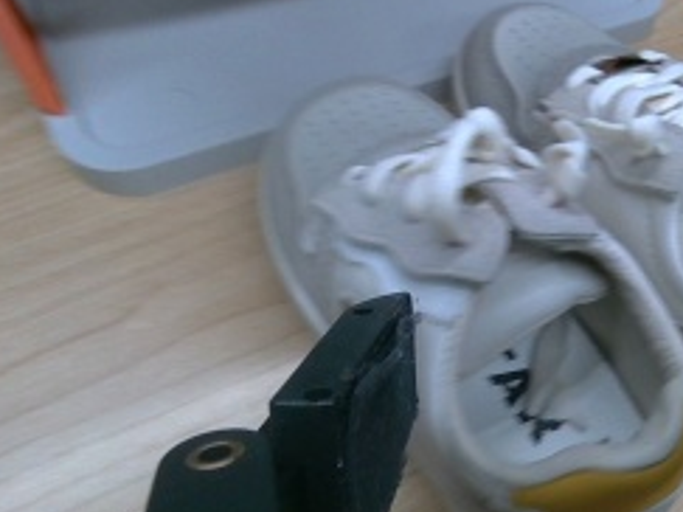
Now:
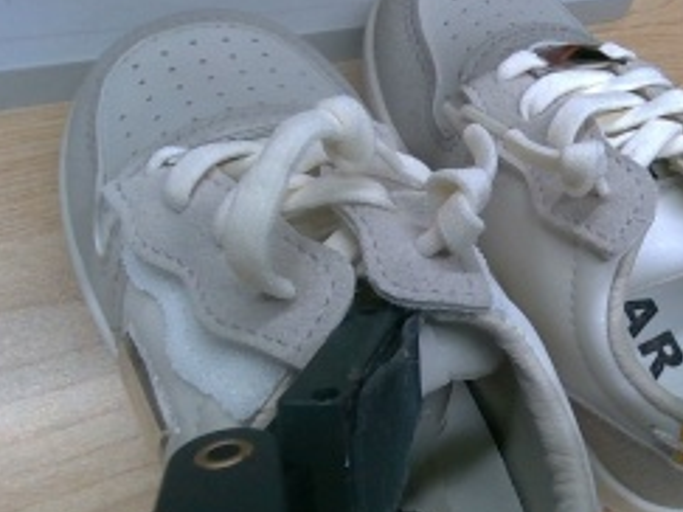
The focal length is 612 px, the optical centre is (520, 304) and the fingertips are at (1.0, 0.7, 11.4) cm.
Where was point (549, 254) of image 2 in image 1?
[629, 206]
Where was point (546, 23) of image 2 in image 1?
[594, 44]
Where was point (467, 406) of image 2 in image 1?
[583, 332]
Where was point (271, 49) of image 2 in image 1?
[398, 98]
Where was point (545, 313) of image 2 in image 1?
[633, 245]
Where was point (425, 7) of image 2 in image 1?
[501, 49]
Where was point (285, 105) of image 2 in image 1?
[419, 131]
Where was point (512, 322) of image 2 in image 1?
[613, 247]
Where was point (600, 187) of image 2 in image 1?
[659, 148]
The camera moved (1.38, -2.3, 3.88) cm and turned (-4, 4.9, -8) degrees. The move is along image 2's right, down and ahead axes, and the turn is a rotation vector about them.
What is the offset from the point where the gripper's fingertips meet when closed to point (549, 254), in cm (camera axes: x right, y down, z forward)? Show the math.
In image 1: (629, 206)
Lens distortion: small
With the camera's turn undone = (629, 206) rotated by (4, -4.9, 8) degrees = (592, 176)
Shift in y = 176 - 254 = -78 px
Pixels from centre = 176 - 304 = -128 px
Depth = (focal length * move down - pixels from centre * move ahead) / shift = (612 * (-2.3) - (-128) * 3.88) / (-78) = (-1407.6 - (-496.64)) / (-78) = -910.96 / (-78) = 11.7 cm
Right of the camera = (x - centre x) * depth / focal length = (549 - 520) * 11.7 / 612 = 0.6 cm
Down from the camera = (y - centre y) * depth / focal length = (254 - 304) * 11.7 / 612 = -1.0 cm
From the fingertips = (right, down, depth) - fingertips = (0.6, -1.0, 11.7) - (1.0, 0.7, 11.4) = (-0.4, -1.7, 0.3) cm
Is that point where the fingertips would close? maybe
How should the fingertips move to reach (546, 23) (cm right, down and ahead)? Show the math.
In image 1: (594, 44)
Lens distortion: small
With the camera's turn undone = (594, 44) rotated by (4, -4.9, 8) degrees = (582, 4)
Shift in x = 582 - 546 = 36 px
Pixels from centre = 582 - 520 = 62 px
Depth = (focal length * move right - pixels from centre * move ahead) / shift = (612 * 1.38 - 62 * 3.88) / 36 = (844.56 - 240.56) / 36 = 604 / 36 = 16.8 cm
Right of the camera = (x - centre x) * depth / focal length = (546 - 520) * 16.8 / 612 = 0.7 cm
Down from the camera = (y - centre y) * depth / focal length = (23 - 304) * 16.8 / 612 = -7.7 cm
From the fingertips = (right, down, depth) - fingertips = (0.7, -7.7, 16.8) - (1.0, 0.7, 11.4) = (-0.3, -8.4, 5.4) cm
Is that point where the fingertips would close? no
